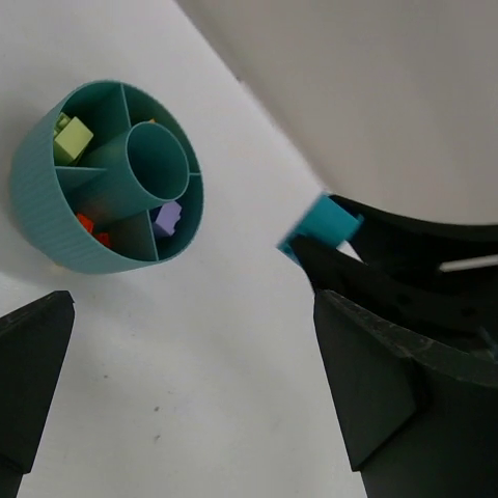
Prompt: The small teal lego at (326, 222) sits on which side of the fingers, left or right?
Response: Right.

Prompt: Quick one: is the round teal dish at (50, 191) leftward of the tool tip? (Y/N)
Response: Y.

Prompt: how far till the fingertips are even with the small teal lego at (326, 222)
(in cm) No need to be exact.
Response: 11 cm.

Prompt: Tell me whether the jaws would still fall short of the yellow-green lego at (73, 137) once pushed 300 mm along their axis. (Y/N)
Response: N.

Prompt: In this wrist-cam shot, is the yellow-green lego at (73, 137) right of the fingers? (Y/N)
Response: N.

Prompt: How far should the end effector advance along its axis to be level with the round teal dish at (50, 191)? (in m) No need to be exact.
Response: 0.13 m.

